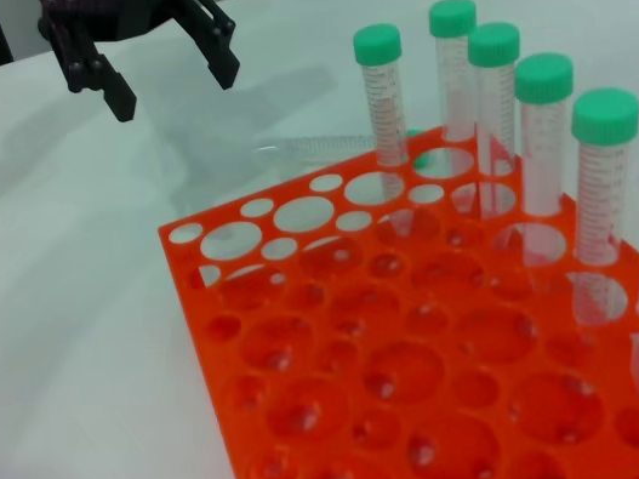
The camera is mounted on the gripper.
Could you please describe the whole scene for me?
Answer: A bright red rack with round holes of different sizes sits on a white surface. Several clear tubes with green caps stand upright toward its far side, and another clear tube lies on the surface behind the rack. Dark gripper fingers reach in from the top left corner.
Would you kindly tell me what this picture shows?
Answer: It shows a red rack holding clear, green-capped tubes on a white surface, with a dark gripper at the top left.
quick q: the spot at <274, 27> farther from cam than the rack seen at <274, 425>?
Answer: yes
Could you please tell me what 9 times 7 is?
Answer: It is 63.
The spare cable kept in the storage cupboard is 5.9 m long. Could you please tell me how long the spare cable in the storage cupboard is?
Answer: The spare cable is 5.9 m long.
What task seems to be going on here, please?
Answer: A gripper seems to be placing capped tubes into a rack.
